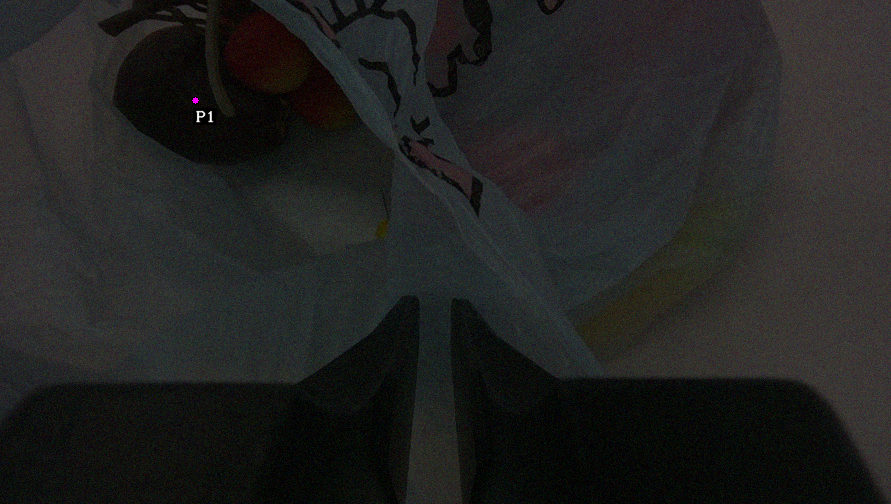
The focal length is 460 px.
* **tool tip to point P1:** 16.7 cm
